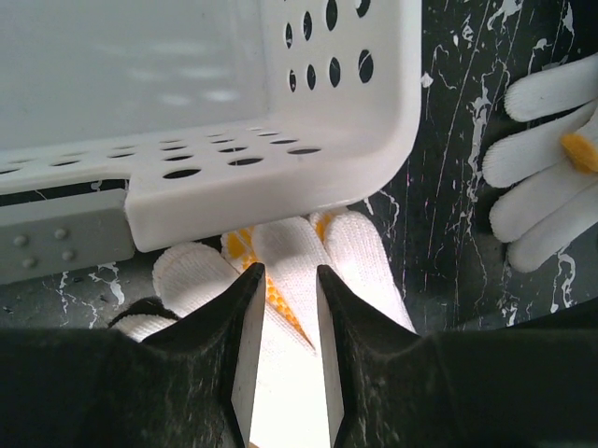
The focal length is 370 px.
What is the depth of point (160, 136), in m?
0.14
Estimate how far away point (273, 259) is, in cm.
15.7
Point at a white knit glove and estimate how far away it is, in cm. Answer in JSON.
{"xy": [551, 207], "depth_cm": 21.5}
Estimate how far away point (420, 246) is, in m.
0.20
